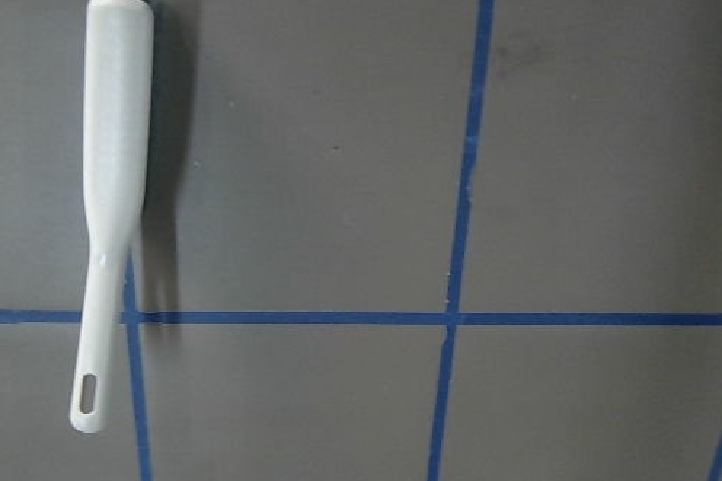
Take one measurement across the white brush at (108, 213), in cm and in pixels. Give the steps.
Actual size ≈ 3.3 cm
Endpoints: (85, 212), (139, 215)
Size in pixels = √((139 − 85)² + (215 − 212)²) = 54 px
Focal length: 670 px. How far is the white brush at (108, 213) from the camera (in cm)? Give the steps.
Depth = focal length × actual size / size in pixels = 670 × 3.3 / 54 = 40.9 cm
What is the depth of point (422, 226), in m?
0.49
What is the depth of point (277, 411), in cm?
54.7
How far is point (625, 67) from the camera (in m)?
0.44
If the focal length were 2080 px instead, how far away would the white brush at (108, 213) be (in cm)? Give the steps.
Depth = focal length × actual size / size in pixels = 2080 × 3.3 / 54 = 127.1 cm
